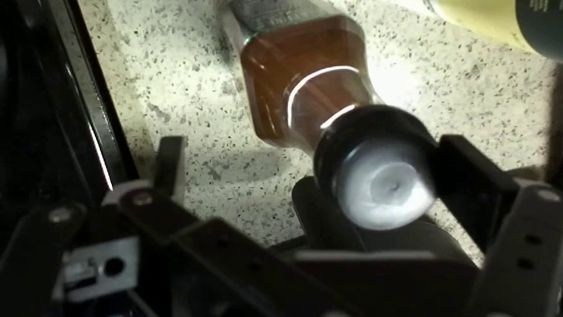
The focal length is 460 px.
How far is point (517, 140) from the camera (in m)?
0.412
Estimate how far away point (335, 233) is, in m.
0.312
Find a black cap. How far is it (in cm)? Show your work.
Position in the image: (376, 148)
Edges: (337, 119), (424, 212)
Size in pixels = √((424 − 337)² + (212 − 119)²) = 127 px
Real size ≈ 4.4 cm
Distance = focal length × real size / size in pixels = 460 × 4.4 / 127 = 15.9 cm
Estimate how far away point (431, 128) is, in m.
0.397
